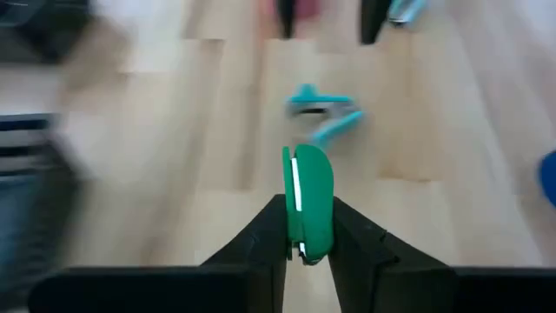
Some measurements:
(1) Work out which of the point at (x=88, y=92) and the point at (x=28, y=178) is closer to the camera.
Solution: the point at (x=28, y=178)
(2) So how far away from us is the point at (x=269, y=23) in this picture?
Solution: 27.9 cm
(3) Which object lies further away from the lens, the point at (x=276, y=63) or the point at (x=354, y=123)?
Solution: the point at (x=276, y=63)
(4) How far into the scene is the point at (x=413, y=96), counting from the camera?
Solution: 22.9 cm
